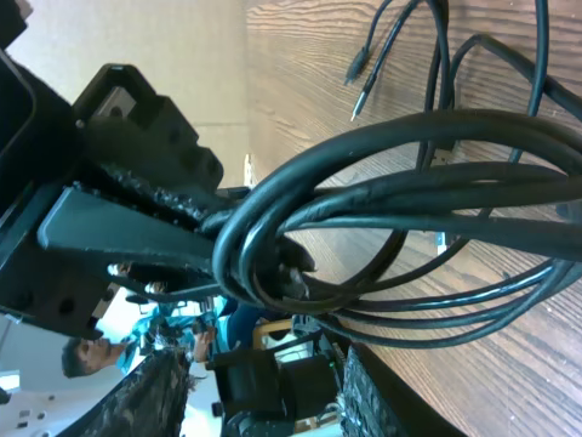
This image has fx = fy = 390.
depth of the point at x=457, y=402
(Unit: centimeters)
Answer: Along the camera's viewing axis, the point at x=457, y=402 is 29.7 centimeters out.
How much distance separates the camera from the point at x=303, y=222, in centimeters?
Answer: In this image, the depth of the point at x=303, y=222 is roughly 8.6 centimeters.
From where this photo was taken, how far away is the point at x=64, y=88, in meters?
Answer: The depth of the point at x=64, y=88 is 0.711 meters.
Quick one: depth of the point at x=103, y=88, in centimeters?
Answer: The camera is separated from the point at x=103, y=88 by 14.8 centimeters.
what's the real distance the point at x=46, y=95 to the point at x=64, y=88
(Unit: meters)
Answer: Measured point to point, the point at x=46, y=95 and the point at x=64, y=88 are 0.701 meters apart.
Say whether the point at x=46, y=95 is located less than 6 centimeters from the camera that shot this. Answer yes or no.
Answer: no
